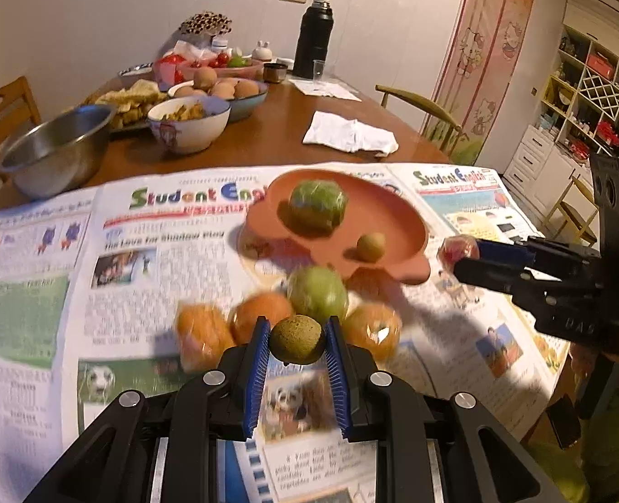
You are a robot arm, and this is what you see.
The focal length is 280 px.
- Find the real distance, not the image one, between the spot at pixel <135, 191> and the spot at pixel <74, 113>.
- 0.224 m
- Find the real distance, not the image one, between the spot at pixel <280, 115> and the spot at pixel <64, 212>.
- 0.405 m
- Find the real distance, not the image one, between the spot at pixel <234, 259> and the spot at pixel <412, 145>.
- 0.445 m
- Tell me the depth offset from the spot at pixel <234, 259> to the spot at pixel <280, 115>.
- 0.266 m
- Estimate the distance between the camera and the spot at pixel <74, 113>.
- 0.272 m
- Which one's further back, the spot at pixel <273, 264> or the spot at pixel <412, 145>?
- The spot at pixel <412, 145>
